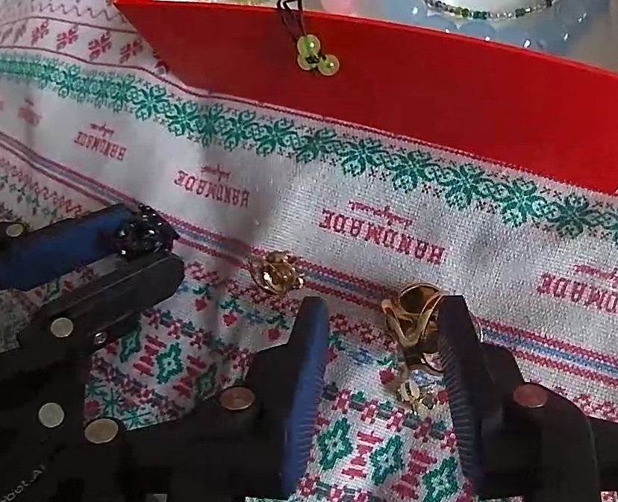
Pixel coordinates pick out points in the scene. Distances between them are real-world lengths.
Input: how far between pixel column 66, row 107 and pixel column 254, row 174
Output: Around 12.8 cm, point to point.
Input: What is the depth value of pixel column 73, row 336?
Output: About 11.7 cm.
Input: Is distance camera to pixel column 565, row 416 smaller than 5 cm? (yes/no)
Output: no
